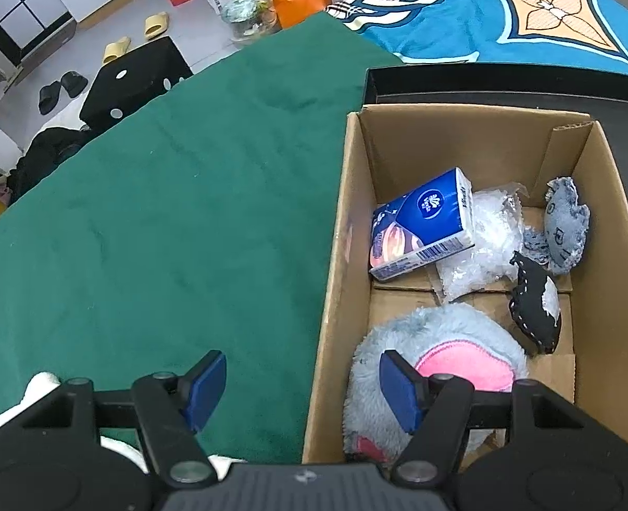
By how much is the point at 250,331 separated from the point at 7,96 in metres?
2.821

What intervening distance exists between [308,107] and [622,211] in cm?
30.3

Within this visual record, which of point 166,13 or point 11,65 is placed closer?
point 166,13

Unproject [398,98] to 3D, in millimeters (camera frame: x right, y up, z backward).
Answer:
(83, 153, -350)

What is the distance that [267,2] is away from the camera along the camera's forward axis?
1.093 meters

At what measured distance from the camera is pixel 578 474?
4.9 cm

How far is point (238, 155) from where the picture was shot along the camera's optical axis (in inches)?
14.48

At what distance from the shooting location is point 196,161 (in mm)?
379

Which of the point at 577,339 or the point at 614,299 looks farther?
the point at 577,339

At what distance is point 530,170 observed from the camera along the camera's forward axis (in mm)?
224

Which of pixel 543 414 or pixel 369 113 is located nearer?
pixel 543 414

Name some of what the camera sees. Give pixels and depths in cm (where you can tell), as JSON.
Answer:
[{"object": "green cloth", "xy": [153, 209], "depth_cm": 36.7}, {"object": "grey denim toy", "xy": [565, 225], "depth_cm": 19.7}, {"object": "open cardboard box", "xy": [338, 282], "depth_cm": 17.3}, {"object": "grey-and-pink plush", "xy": [455, 366]}, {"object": "black stitched toy", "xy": [536, 308], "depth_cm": 18.6}, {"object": "clear plastic bag", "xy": [492, 241]}]

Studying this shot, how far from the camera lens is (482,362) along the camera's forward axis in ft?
0.507

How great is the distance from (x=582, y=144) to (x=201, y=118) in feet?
1.225

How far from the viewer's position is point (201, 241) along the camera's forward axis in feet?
1.096

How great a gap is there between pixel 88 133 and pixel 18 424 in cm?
120.6

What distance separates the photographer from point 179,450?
0.205 feet

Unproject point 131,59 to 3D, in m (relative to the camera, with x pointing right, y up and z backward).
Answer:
(-0.540, 0.590, -0.961)
